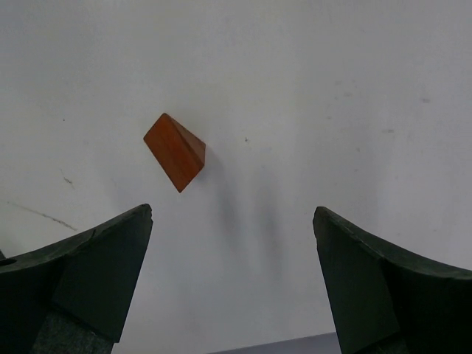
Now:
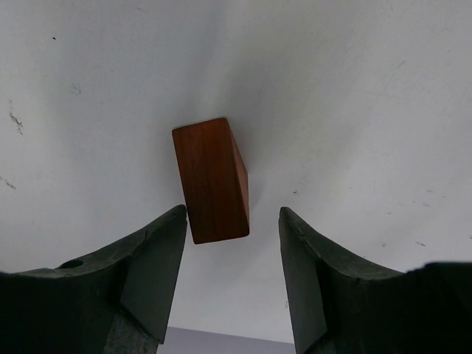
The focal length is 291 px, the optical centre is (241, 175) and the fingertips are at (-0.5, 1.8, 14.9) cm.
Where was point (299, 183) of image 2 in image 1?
[247, 131]
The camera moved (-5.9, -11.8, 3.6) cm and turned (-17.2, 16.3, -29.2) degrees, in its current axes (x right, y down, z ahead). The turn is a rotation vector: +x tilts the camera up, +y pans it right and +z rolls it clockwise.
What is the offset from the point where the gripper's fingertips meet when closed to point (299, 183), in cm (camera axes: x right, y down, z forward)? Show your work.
Same point in image 1: (247, 131)
Lens distortion: small
With the camera's turn undone = (247, 131) rotated by (17.2, -16.3, 29.2) degrees = (210, 23)
Shift in y = 23 - 183 = -160 px
Pixels from centre = 23 - 175 = -152 px
Depth = (focal length * move down - pixels from centre * move ahead) / shift = (291 * (-11.8) - (-152) * 3.6) / (-160) = (-3433.8 - (-547.2)) / (-160) = -2886.6 / (-160) = 18.0 cm
Right of the camera = (x - centre x) * depth / focal length = (299 - 241) * 18.0 / 291 = 3.6 cm
Down from the camera = (y - centre y) * depth / focal length = (183 - 175) * 18.0 / 291 = 0.5 cm
Offset = (right, down, depth) - fingertips = (3.6, 0.5, 18.0) - (-0.5, 1.8, 14.9) = (4.1, -1.3, 3.1) cm
Would the fingertips close on that exact spot? no
